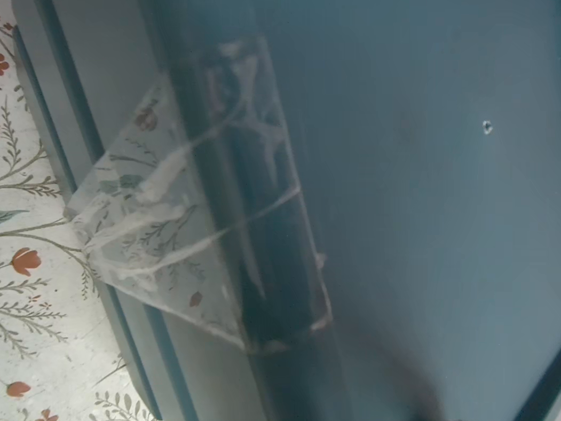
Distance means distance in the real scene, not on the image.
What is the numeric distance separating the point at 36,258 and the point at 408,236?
230mm

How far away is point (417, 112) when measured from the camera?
9.6 centimetres

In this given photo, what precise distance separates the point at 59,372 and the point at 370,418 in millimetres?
224

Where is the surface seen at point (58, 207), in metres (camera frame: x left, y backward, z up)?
(0.143, -0.234, 0.001)

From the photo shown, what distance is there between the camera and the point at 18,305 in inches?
8.56

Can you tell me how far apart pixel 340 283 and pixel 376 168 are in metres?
0.027

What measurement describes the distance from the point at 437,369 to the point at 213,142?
0.086 m

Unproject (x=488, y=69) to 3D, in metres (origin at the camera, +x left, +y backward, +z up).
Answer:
(-0.067, -0.119, 0.042)

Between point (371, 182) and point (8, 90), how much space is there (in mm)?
241

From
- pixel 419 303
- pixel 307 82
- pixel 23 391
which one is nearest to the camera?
pixel 307 82

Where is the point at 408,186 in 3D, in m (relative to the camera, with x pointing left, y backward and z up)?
(-0.033, -0.092, 0.006)

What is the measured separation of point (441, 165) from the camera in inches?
4.01

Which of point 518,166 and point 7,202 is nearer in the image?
point 518,166

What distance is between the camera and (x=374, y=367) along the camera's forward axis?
0.083 m

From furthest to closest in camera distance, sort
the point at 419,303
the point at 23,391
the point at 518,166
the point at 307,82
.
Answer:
the point at 23,391 → the point at 518,166 → the point at 419,303 → the point at 307,82

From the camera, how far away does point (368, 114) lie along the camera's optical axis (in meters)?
0.084

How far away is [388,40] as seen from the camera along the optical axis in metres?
0.089

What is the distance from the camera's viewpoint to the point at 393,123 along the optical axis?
0.293ft

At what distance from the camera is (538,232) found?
136 mm

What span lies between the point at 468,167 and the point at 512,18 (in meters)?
0.058

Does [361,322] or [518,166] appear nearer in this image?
[361,322]

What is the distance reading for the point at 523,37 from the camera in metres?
0.134
